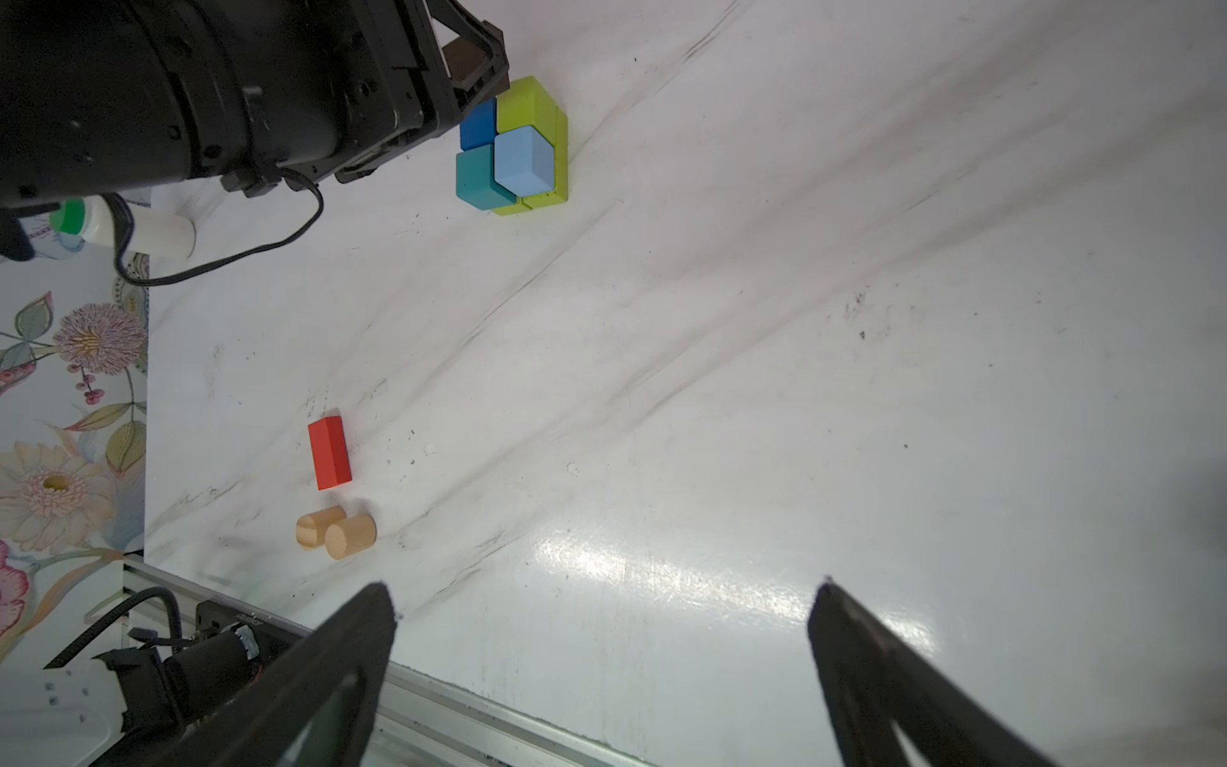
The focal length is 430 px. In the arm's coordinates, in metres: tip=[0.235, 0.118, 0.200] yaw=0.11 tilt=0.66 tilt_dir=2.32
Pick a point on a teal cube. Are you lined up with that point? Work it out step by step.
Teal cube: at (479, 190)
Going straight down, the gripper lands at: (724, 465)
Offset right in the picture: about -0.153 m
Offset up in the picture: about 0.172 m
Picture right, in the arm's axes = (cos(yaw), sin(yaw)) = (cos(0.11), sin(0.11)) = (0.994, 0.110)
Picture up, in the arm's axes = (-sin(yaw), cos(yaw)) = (-0.110, 0.994)
Move = offset right * picture right + offset up * picture up = -0.153 * (0.994, 0.110) + 0.172 * (-0.110, 0.994) = (-0.171, 0.154) m
Goal = tip + move = (0.235, 0.118) + (-0.171, 0.154) = (0.064, 0.272) m
Length of the move = sqrt((-0.171)^2 + 0.154^2) = 0.230 m
Lined up (within 0.02 m)? 0.230 >= 0.02, so no
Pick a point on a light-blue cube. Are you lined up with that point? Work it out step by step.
Light-blue cube: at (521, 147)
Going straight down, the gripper lands at: (724, 465)
Offset right in the picture: about -0.117 m
Offset up in the picture: about 0.191 m
Picture right, in the arm's axes = (cos(yaw), sin(yaw)) = (cos(0.11), sin(0.11)) = (0.994, 0.110)
Picture up, in the arm's axes = (-sin(yaw), cos(yaw)) = (-0.110, 0.994)
Move = offset right * picture right + offset up * picture up = -0.117 * (0.994, 0.110) + 0.191 * (-0.110, 0.994) = (-0.137, 0.177) m
Goal = tip + move = (0.235, 0.118) + (-0.137, 0.177) = (0.098, 0.295) m
Length of the move = sqrt((-0.137)^2 + 0.177^2) = 0.224 m
Lined up (within 0.02 m)? 0.224 >= 0.02, so no
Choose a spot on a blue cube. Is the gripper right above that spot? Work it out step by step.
Blue cube: at (479, 131)
Going straight down, the gripper lands at: (724, 465)
Offset right in the picture: about -0.152 m
Offset up in the picture: about 0.209 m
Picture right, in the arm's axes = (cos(yaw), sin(yaw)) = (cos(0.11), sin(0.11)) = (0.994, 0.110)
Picture up, in the arm's axes = (-sin(yaw), cos(yaw)) = (-0.110, 0.994)
Move = offset right * picture right + offset up * picture up = -0.152 * (0.994, 0.110) + 0.209 * (-0.110, 0.994) = (-0.174, 0.191) m
Goal = tip + move = (0.235, 0.118) + (-0.174, 0.191) = (0.061, 0.309) m
Length of the move = sqrt((-0.174)^2 + 0.191^2) = 0.258 m
Lined up (within 0.02 m)? 0.258 >= 0.02, so no
